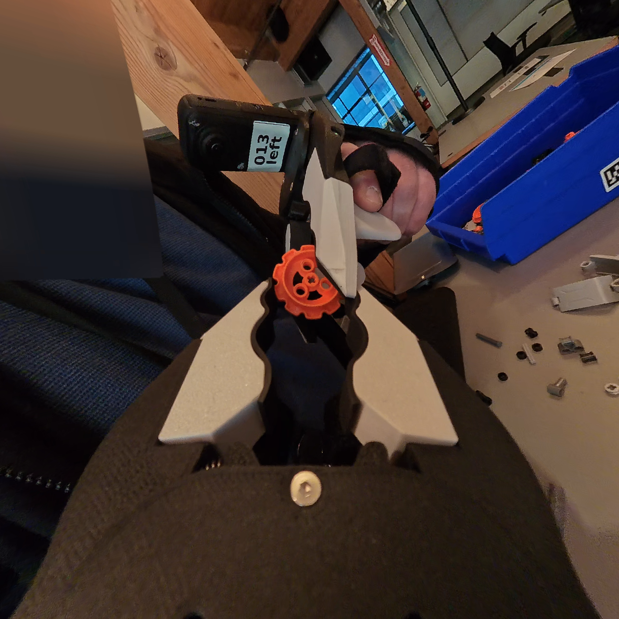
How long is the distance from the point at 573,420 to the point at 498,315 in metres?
0.137

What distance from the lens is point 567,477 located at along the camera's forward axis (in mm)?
176

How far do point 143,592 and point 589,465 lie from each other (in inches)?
10.14

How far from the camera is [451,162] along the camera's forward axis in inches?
62.25

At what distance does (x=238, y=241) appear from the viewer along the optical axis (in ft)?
0.902

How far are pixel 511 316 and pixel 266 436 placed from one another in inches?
11.49

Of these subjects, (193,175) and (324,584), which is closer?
(324,584)

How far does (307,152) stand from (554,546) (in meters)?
0.201

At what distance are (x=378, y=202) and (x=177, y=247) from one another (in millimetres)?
182

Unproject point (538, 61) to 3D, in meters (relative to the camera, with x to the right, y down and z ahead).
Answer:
(1.439, -1.559, 1.630)

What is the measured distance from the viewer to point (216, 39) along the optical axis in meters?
0.598

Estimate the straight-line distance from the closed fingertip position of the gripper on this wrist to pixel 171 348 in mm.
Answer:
129

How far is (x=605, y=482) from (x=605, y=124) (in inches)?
13.07

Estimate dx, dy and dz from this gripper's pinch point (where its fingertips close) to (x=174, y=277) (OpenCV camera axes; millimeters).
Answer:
(-118, -13, 75)

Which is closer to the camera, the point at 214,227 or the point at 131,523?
the point at 131,523

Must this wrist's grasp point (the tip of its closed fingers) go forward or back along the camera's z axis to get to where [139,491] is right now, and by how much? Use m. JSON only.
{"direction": "back", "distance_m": 0.100}

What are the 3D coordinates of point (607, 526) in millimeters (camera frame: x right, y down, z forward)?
(174, 127, 152)

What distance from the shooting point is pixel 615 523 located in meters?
0.150

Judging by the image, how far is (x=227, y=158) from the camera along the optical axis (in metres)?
0.199

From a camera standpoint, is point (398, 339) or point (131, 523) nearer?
point (131, 523)

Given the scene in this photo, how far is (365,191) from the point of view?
0.498ft

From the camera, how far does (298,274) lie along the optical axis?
137mm

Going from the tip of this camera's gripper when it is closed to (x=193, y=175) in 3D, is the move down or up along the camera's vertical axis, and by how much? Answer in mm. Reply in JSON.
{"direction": "up", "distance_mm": 127}

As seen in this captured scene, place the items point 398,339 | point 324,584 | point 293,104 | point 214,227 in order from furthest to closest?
point 293,104 > point 214,227 > point 398,339 > point 324,584

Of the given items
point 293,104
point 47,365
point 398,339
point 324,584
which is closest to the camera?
point 324,584

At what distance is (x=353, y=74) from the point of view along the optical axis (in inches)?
193.16

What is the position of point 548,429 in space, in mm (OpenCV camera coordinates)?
(185, 93, 201)
